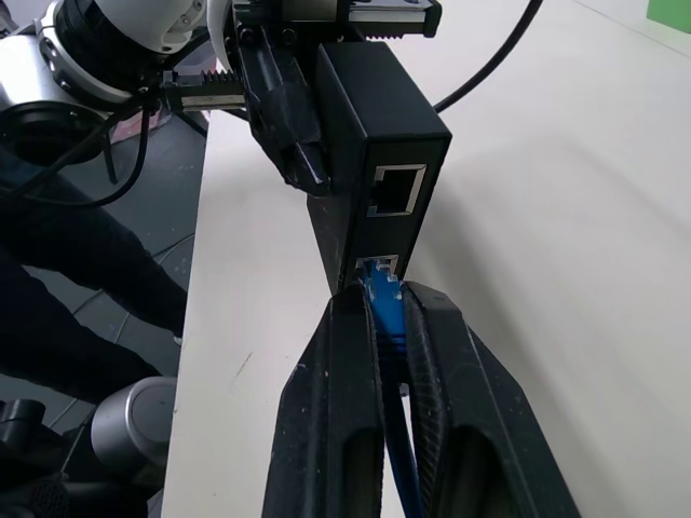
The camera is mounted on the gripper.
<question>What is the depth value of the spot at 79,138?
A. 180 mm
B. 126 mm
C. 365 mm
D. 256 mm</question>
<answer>D</answer>
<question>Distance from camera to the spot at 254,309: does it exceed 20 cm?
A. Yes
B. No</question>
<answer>A</answer>
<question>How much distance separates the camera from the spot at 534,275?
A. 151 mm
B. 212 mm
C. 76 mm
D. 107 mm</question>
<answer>B</answer>
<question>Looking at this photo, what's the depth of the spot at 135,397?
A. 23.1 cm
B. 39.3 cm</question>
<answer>B</answer>
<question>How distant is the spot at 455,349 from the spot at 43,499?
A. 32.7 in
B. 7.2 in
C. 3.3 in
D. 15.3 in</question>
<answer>D</answer>
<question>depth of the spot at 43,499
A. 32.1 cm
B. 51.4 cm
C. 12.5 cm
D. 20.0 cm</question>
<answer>A</answer>
